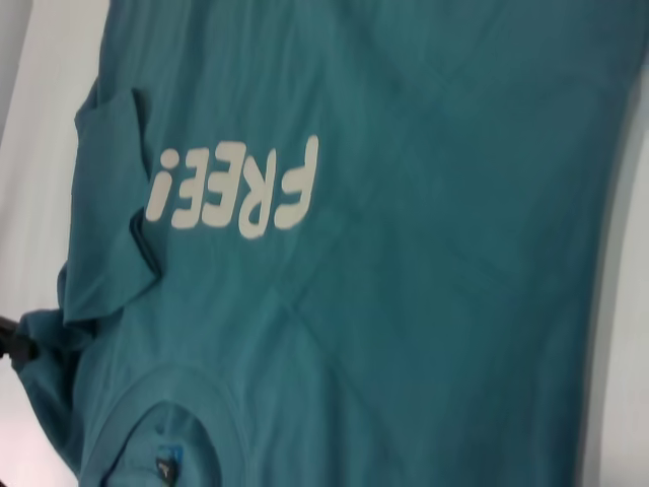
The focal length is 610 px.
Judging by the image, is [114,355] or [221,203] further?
[114,355]

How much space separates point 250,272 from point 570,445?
0.195 metres

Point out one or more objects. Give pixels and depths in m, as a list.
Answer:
- shirt (406, 303): 0.256 m

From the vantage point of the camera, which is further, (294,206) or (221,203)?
(221,203)

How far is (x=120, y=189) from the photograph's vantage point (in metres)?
0.483

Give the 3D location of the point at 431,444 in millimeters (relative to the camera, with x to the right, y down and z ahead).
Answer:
(38, 75, 235)

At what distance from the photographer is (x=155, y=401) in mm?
394

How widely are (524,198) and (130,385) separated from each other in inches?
12.14

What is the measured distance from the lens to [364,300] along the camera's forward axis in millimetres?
274

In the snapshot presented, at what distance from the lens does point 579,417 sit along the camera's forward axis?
0.656 ft

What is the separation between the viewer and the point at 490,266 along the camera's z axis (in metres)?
0.230

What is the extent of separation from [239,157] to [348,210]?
111 millimetres

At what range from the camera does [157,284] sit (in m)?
0.421

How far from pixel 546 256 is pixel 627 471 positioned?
72mm

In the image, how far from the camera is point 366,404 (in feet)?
0.859

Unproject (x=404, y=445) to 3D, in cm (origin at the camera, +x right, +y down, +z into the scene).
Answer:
(2.9, 7.9, 24.4)

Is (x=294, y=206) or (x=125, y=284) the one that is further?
(x=125, y=284)

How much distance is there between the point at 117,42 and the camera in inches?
21.64
